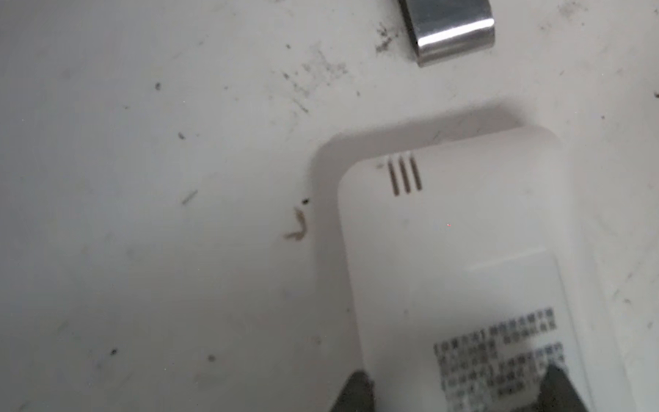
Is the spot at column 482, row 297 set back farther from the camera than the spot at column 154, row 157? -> No.
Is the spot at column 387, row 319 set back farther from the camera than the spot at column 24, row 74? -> No.
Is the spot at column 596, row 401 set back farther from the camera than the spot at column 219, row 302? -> No.
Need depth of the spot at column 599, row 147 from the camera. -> The spot at column 599, row 147 sits about 4.6 inches away.
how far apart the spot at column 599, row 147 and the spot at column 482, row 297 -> roughly 2.0 inches
